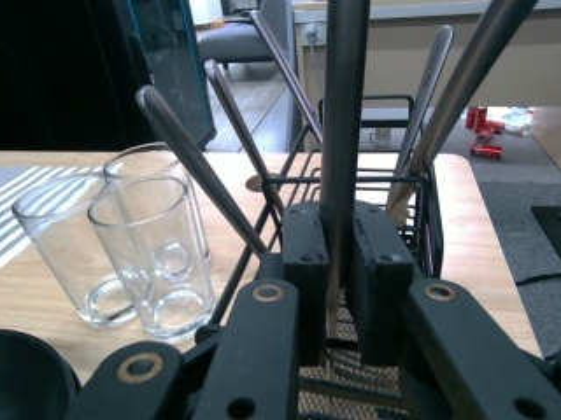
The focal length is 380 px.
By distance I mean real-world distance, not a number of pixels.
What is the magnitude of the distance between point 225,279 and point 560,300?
1143mm

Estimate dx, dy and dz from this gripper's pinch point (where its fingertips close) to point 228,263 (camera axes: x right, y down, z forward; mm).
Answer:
(-62, 43, 245)

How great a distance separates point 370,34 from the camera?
1439 millimetres

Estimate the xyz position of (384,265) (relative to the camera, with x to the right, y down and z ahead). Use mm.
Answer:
(21, 11, 77)

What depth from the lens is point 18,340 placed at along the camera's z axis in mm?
259

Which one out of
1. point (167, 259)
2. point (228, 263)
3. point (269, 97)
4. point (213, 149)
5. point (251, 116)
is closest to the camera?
point (167, 259)

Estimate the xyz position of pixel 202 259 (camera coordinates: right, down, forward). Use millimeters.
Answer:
(-55, 36, 275)

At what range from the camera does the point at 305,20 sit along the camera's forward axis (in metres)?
1.464

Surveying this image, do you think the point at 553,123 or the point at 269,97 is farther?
the point at 269,97

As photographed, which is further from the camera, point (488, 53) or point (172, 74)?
point (172, 74)

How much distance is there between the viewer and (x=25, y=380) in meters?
0.248

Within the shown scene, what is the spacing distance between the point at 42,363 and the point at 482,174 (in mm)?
1810

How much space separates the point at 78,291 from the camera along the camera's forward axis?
0.931 ft

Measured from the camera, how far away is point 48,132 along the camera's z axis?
154.9 centimetres

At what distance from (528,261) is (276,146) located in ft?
4.592

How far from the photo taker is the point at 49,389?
233 mm

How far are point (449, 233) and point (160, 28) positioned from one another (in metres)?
1.722

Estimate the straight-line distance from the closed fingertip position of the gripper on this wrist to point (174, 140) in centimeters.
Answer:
6.5

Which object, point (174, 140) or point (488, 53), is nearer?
point (488, 53)

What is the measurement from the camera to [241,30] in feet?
10.389

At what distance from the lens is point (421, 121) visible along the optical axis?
0.246 meters

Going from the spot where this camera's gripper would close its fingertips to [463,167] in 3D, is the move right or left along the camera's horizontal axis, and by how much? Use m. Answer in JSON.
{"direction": "right", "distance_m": 0.211}

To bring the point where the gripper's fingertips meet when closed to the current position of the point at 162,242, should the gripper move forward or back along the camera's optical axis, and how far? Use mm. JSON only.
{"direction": "forward", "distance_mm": 129}

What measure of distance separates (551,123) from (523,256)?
940 mm

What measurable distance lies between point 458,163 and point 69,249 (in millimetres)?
427

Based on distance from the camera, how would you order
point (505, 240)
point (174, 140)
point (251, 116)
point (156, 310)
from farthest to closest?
point (251, 116), point (505, 240), point (156, 310), point (174, 140)

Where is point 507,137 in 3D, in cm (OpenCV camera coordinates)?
(121.8, -39.1, 197.1)
